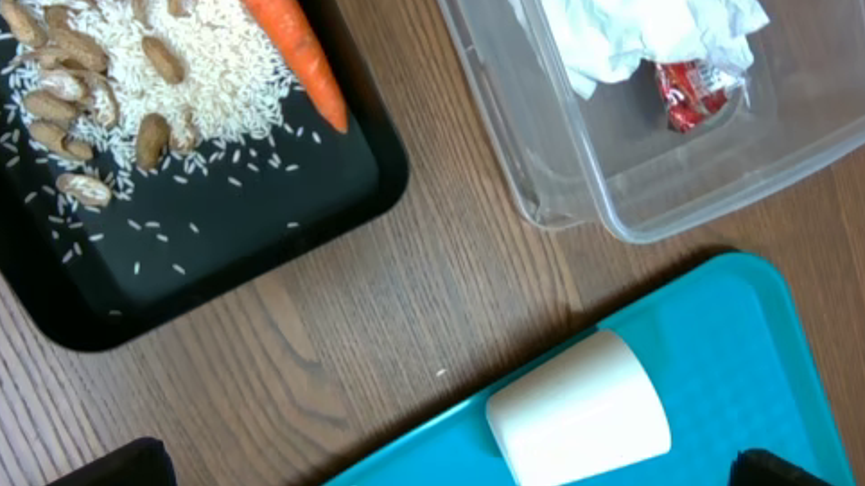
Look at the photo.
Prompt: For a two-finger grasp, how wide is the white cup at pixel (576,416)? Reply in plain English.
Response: Best guess: 90 millimeters.

